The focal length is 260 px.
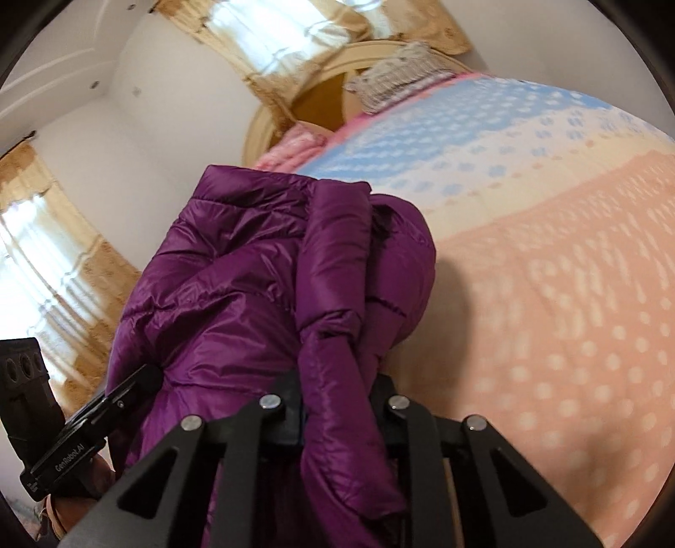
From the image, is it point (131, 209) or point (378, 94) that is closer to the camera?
point (378, 94)

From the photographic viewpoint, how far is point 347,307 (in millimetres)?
95

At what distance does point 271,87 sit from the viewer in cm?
129.3

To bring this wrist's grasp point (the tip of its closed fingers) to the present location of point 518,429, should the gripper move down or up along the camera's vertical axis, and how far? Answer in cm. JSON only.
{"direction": "down", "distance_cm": 3.3}

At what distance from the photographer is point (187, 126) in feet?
5.25

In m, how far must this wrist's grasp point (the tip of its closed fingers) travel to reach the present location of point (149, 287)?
0.12

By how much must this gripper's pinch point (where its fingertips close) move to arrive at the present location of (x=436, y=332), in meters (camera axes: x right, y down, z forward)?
(0.070, -0.007, 0.032)

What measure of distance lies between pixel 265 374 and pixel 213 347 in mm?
31

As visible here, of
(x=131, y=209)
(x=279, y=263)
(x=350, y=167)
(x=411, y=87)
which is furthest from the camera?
(x=131, y=209)

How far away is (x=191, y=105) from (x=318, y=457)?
2329 mm

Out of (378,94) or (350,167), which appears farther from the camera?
(378,94)

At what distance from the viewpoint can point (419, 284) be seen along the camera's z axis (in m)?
0.12

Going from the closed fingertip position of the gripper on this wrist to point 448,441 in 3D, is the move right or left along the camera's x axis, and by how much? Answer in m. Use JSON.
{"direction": "right", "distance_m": 0.035}

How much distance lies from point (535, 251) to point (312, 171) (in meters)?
0.83

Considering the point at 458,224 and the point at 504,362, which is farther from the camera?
the point at 458,224

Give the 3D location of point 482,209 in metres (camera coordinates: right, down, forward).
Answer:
(0.149, -0.076, 0.212)

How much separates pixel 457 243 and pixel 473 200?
2.74 inches

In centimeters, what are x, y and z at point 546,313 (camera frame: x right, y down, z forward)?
(13.1, 1.6, 11.5)

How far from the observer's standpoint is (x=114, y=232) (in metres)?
1.39

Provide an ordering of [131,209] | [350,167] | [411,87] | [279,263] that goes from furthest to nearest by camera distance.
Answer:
[131,209] > [411,87] > [350,167] > [279,263]

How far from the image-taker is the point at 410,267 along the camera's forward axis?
0.12 m

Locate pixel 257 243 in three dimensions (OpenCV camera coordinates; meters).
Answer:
(-0.041, -0.025, 0.141)

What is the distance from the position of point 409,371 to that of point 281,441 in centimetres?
11.1

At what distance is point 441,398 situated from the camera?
12.8 centimetres

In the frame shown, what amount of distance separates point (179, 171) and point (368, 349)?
2582mm

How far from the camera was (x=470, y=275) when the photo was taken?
17.4cm

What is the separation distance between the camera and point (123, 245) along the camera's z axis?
144.6cm
